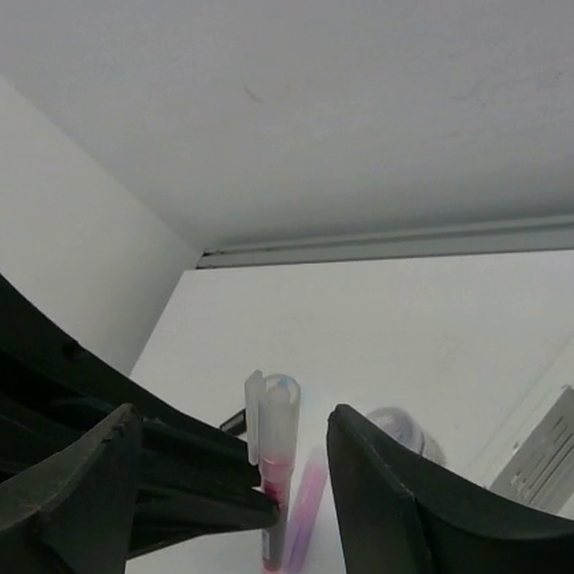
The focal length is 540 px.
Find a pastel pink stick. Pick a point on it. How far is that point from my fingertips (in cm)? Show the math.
Where the fingertips would meet: at (234, 418), depth ≈ 14.9 cm
Pastel pink stick: at (315, 474), depth ≈ 52.2 cm
Ahead = object depth − fingertip depth = 52.2 − 14.9 = 37.3 cm
Right of the fingertips ≈ 7.3 cm
Down from the fingertips ≈ 11.3 cm
Distance = √(ahead² + right² + down²) = √(37.3² + 7.3² + 11.3²) = 39.7 cm
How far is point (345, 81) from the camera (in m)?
0.528
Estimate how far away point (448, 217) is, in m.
0.623
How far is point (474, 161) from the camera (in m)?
0.538
